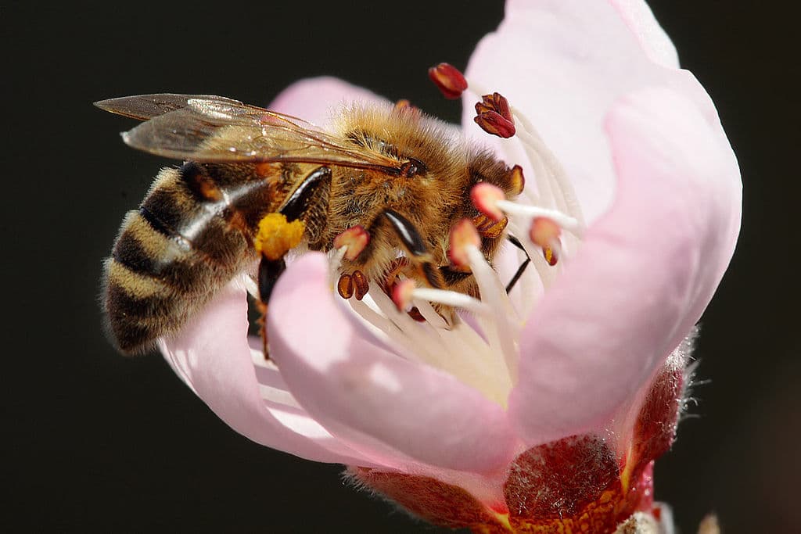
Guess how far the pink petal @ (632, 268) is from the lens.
Estimated at 0.049 meters.
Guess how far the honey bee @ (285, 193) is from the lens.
Estimated at 0.055 meters.
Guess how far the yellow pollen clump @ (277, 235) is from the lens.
Estimated at 0.054 meters.
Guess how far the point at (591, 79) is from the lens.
Estimated at 0.065 meters.
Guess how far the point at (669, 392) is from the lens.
Estimated at 0.057 meters.
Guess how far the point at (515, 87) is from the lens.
Estimated at 0.068 meters.
